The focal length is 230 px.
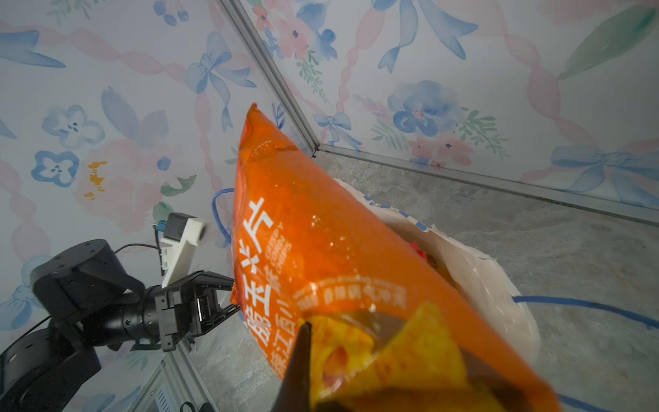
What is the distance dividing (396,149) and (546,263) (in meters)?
0.385

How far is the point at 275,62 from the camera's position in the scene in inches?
25.38

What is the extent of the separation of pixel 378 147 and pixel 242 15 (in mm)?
469

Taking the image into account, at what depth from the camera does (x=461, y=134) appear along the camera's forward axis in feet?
1.603

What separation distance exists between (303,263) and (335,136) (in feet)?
2.368

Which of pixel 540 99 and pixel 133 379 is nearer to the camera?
pixel 540 99

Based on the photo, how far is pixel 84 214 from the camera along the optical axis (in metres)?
0.454

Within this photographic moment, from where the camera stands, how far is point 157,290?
0.967ft

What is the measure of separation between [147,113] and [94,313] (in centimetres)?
38.3

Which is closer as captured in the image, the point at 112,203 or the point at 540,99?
the point at 540,99

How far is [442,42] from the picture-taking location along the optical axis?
375 mm

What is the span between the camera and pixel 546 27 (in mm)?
297

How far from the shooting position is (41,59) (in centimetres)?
36.7

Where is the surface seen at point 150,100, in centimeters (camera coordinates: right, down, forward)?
(-34.6, -20.8, 48.6)

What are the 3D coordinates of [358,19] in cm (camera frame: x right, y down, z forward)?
(7.9, -32.0, 42.3)

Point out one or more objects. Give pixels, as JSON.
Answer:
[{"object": "blue plug", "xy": [162, 225]}]

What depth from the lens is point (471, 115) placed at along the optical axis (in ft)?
1.457

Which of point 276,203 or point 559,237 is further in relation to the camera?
point 559,237
